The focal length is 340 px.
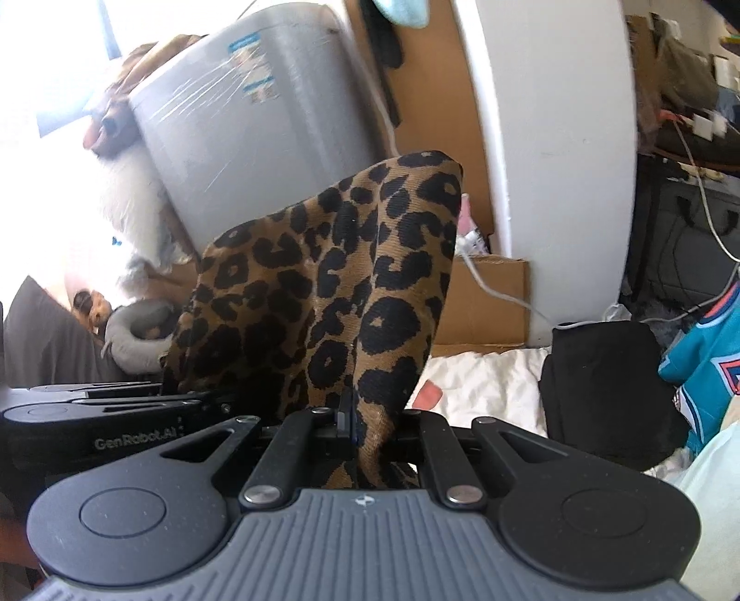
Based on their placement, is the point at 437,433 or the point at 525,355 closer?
the point at 437,433

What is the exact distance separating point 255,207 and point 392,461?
0.726 metres

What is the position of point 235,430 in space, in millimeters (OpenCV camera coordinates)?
(-32, 29, 77)

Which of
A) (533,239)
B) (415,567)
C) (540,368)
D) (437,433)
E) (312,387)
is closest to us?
(415,567)

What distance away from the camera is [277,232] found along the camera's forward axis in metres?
0.161

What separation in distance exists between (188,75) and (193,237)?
431 mm

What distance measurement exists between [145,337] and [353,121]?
812mm

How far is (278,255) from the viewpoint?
16.2 cm

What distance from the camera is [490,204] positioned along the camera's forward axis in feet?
2.730

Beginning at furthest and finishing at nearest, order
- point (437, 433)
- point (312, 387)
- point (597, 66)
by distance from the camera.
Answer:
point (597, 66), point (312, 387), point (437, 433)

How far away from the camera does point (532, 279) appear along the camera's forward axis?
1.898 ft

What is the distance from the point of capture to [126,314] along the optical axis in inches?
32.18

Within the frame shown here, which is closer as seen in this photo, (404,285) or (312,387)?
(404,285)

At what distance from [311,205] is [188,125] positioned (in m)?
0.680

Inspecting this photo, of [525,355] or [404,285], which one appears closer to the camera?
[404,285]

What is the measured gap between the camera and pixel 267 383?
0.153m

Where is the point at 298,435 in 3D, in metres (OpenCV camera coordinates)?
(-0.017, 0.030, 0.080)

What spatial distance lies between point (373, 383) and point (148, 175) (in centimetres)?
91.8

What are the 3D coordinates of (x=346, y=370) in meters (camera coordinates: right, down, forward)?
(-0.008, 0.023, 0.141)

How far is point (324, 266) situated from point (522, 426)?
52.9cm

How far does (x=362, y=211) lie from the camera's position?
13.8 centimetres

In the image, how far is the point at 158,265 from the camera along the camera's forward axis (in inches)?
30.90

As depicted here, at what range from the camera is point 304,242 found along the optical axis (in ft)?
0.521
